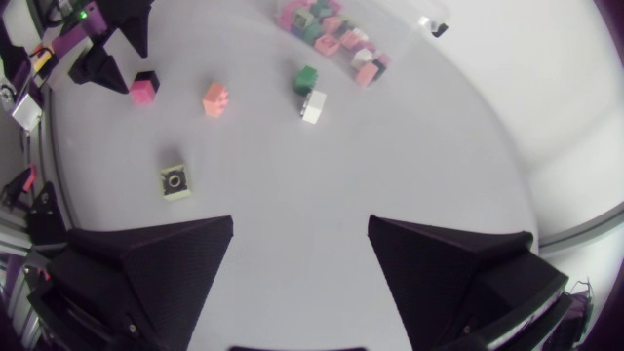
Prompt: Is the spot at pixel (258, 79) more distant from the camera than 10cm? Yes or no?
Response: Yes

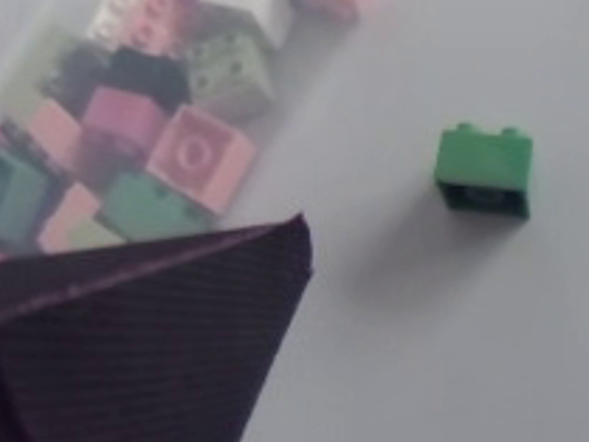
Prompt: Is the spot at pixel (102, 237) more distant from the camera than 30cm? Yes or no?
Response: No

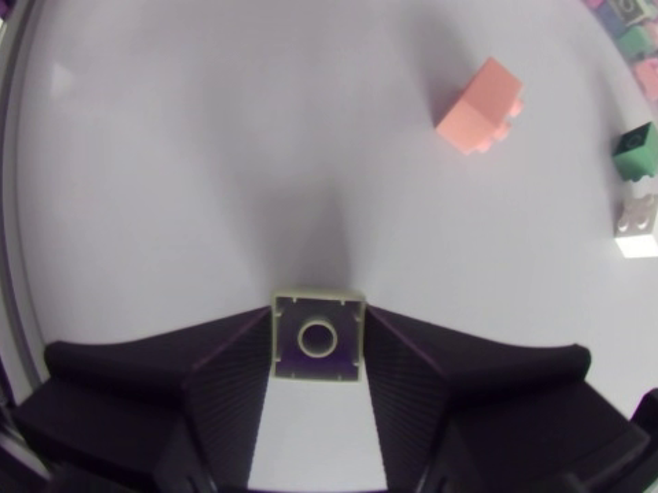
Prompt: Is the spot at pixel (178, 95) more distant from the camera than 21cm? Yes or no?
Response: No

